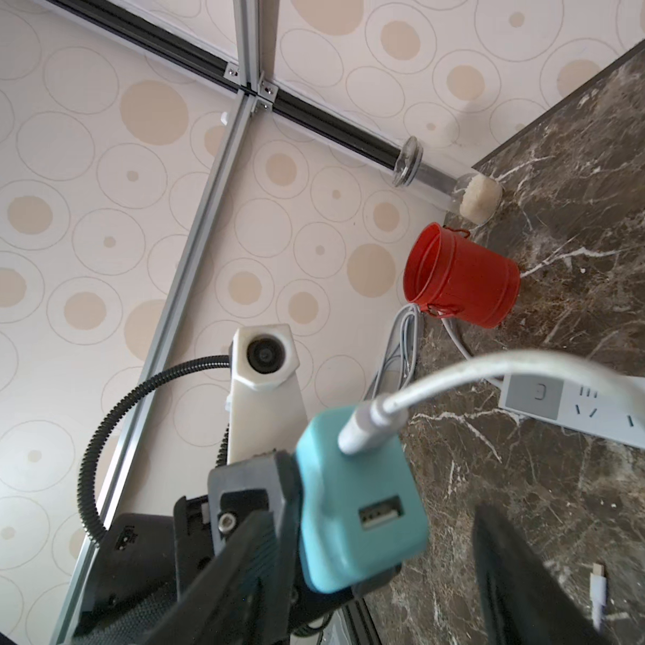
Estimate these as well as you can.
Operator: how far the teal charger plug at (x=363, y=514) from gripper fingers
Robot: The teal charger plug at (x=363, y=514) sits 5 millimetres from the gripper's fingertips.
